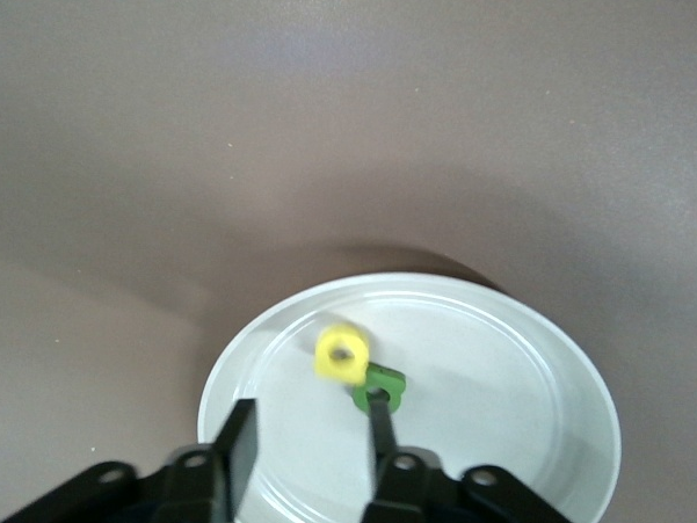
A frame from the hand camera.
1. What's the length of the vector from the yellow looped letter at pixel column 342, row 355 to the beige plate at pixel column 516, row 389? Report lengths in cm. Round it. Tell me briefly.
Around 8 cm, point to point.
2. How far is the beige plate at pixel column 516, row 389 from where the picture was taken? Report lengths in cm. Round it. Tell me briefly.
21 cm from the camera.
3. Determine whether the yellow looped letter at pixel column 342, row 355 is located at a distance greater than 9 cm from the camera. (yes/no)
Yes
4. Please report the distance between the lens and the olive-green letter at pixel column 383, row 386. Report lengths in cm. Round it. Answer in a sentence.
It's roughly 22 cm from the lens.
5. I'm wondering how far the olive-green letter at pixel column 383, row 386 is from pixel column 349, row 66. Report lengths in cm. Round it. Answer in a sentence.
The distance is about 14 cm.
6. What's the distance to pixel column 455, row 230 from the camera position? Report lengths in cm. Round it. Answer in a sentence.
Pixel column 455, row 230 sits about 20 cm away.
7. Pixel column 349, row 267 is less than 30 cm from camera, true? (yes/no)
Yes
